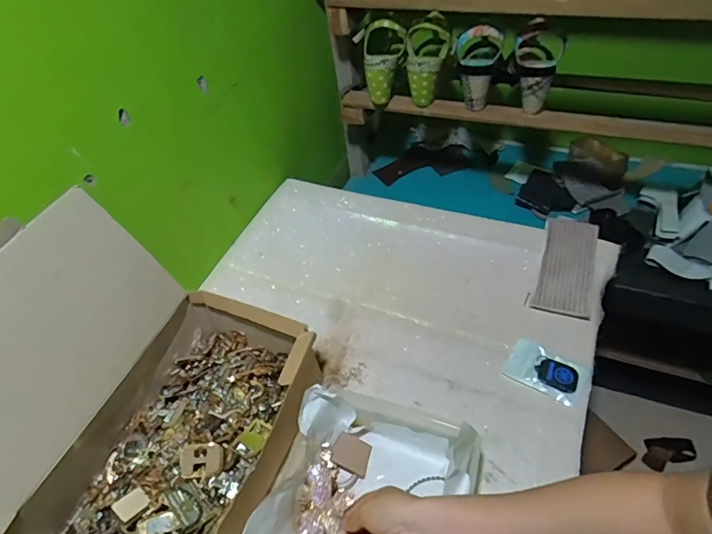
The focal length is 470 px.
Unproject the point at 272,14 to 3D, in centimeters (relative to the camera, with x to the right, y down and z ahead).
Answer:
(-14.8, -44.6, 83.1)

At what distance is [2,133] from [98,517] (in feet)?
1.391

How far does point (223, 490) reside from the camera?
52.3 centimetres

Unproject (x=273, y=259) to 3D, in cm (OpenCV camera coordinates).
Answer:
(-14.1, -1.2, 80.0)

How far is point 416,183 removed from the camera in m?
1.136

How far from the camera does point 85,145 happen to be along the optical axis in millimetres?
535

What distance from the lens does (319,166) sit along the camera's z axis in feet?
3.589

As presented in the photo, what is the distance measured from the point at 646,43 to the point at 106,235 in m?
0.955

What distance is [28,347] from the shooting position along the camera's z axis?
495mm

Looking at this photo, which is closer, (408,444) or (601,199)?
(408,444)

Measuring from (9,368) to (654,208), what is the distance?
1.070 m

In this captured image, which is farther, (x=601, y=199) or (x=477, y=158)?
(x=477, y=158)

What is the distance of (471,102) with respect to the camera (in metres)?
0.830

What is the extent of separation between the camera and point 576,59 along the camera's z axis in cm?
86.7

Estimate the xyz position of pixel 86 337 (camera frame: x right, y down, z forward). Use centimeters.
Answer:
(-30.8, 8.0, 53.8)

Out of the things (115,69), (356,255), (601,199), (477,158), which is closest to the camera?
(115,69)

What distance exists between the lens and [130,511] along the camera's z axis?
1.628 feet

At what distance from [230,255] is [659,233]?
2.532 feet

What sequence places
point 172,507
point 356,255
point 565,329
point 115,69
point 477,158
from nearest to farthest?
point 172,507 → point 115,69 → point 565,329 → point 356,255 → point 477,158

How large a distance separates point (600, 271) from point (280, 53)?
2.239 ft

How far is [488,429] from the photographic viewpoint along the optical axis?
584 mm

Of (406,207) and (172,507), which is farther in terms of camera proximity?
(406,207)

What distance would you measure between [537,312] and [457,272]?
132 mm
